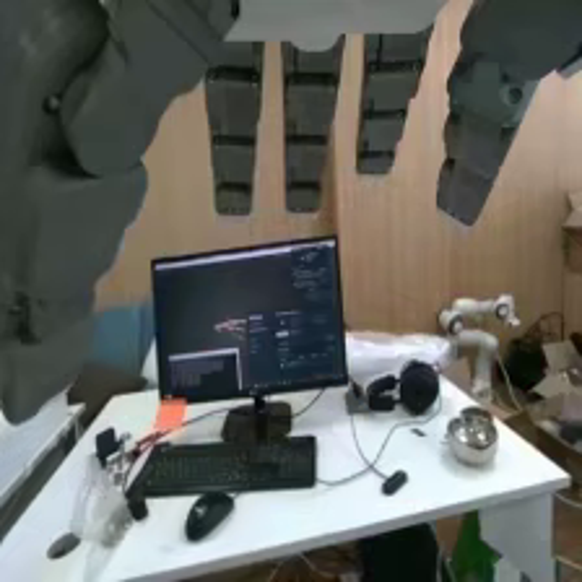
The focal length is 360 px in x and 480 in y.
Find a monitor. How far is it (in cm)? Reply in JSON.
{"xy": [250, 318], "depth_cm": 102.3}
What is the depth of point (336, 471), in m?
0.838
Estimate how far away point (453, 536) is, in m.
1.636
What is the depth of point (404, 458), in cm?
85.6
